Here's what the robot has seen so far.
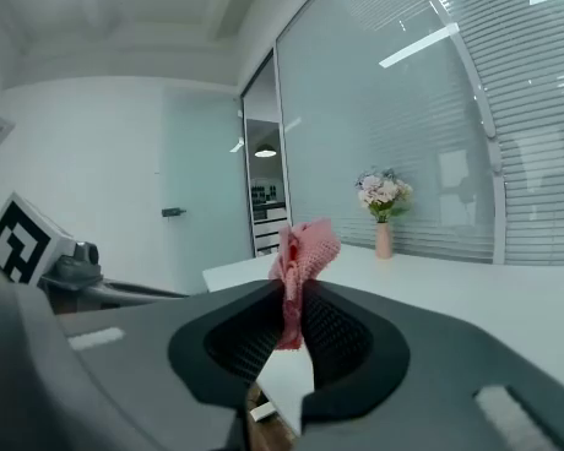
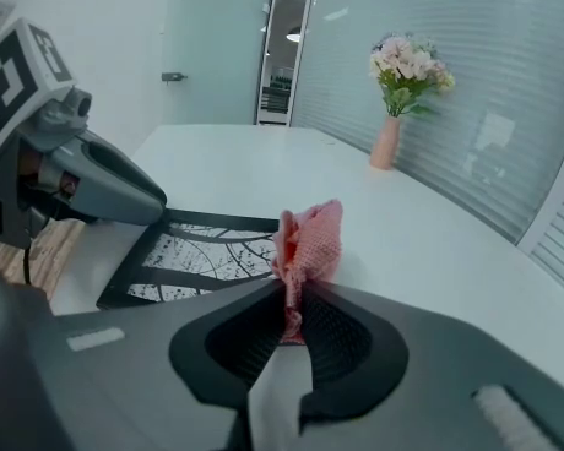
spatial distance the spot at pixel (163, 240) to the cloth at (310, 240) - 5.0 inches.
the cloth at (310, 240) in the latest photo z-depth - 4.4 inches.
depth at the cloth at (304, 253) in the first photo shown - 4.5 inches.
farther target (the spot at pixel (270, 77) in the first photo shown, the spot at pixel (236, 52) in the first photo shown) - The spot at pixel (236, 52) in the first photo shown.
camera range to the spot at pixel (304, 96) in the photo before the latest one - 35.5 inches.
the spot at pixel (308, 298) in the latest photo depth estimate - 4.1 inches.
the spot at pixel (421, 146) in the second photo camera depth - 13.8 inches.
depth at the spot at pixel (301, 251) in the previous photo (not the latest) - 4.5 inches.
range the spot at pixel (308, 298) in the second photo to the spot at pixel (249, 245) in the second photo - 3.0 inches.
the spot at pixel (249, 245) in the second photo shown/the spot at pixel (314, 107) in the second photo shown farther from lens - The spot at pixel (314, 107) in the second photo shown.
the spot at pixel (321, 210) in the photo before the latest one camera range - 38.4 inches.
